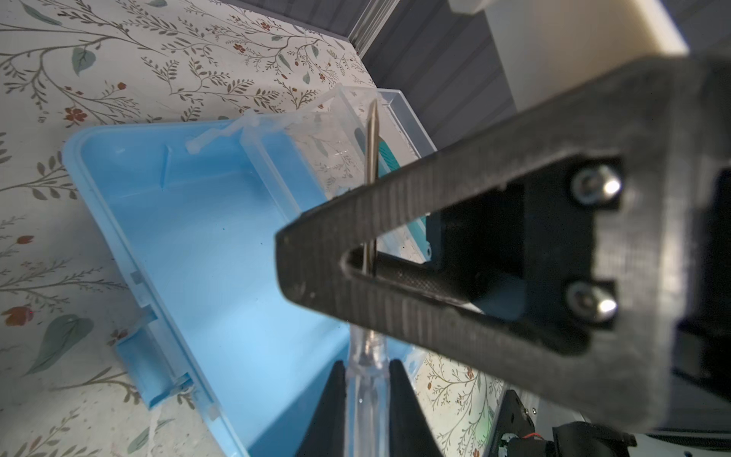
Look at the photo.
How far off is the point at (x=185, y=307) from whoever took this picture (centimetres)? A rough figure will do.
21

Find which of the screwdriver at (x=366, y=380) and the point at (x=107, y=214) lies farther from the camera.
point at (x=107, y=214)

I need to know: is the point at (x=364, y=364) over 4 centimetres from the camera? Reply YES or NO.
YES

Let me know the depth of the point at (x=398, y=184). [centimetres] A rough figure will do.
5

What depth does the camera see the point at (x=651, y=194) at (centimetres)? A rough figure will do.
4

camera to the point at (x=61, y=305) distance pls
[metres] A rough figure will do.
0.17

